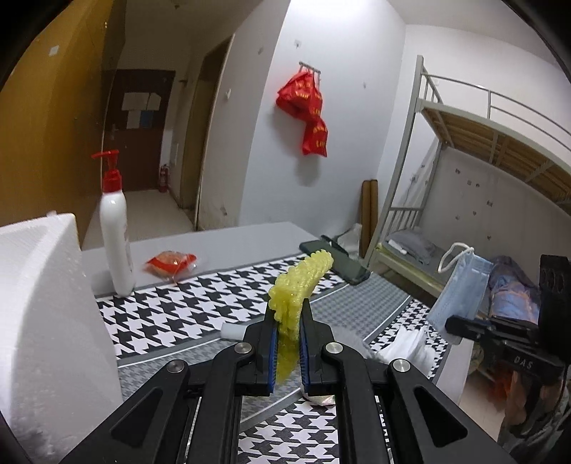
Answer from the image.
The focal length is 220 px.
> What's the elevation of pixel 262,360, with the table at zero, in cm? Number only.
14.8
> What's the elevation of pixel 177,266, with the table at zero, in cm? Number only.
2.3
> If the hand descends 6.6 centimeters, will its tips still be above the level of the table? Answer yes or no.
Yes.
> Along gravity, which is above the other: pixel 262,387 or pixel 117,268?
pixel 262,387
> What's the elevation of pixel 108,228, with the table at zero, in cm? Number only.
10.7
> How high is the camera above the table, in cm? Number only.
22.0
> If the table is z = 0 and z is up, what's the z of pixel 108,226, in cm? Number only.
11.0
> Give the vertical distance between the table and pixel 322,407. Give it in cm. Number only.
0.0
